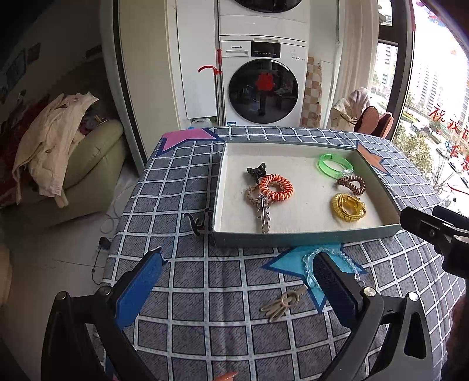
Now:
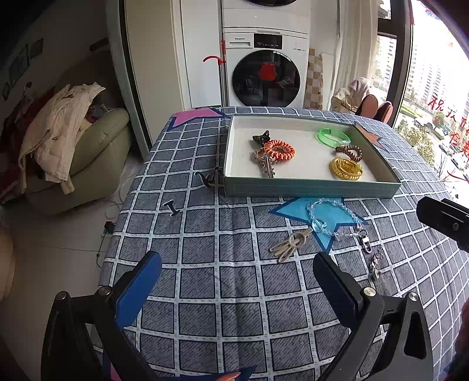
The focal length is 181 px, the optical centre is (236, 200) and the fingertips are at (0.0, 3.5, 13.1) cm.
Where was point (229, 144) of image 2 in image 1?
[221, 181]
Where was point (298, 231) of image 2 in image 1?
[291, 289]
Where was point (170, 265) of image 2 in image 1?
[161, 319]
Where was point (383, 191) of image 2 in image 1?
[385, 232]
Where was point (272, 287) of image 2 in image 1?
[262, 347]
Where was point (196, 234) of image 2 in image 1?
[185, 289]
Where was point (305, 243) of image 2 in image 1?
[298, 302]
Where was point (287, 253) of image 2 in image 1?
[278, 313]
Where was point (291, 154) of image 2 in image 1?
[288, 193]
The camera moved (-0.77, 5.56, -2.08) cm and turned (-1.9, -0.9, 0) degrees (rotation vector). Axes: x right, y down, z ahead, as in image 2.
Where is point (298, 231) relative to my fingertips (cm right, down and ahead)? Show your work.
In image 1: (291, 289)
Lens distortion: too large to triangulate
Estimated depth ≈ 19.4 cm
Right of the camera ≈ 7.0 cm
Down from the camera ≈ 3.6 cm
Offset = (right, down, depth) − fingertips = (7.0, 3.6, 19.4) − (0.0, 3.5, 13.1) = (7.0, 0.1, 6.3) cm
Would closing now pinch that exact spot? no
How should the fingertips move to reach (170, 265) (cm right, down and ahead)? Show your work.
In image 1: (161, 319)
Lens distortion: too large to triangulate
Estimated depth ≈ 18.2 cm
Right of the camera ≈ -7.4 cm
Down from the camera ≈ 7.2 cm
Offset = (right, down, depth) − fingertips = (-7.4, 7.2, 18.2) − (0.0, 3.5, 13.1) = (-7.4, 3.7, 5.1) cm
Would closing now pinch that exact spot? no
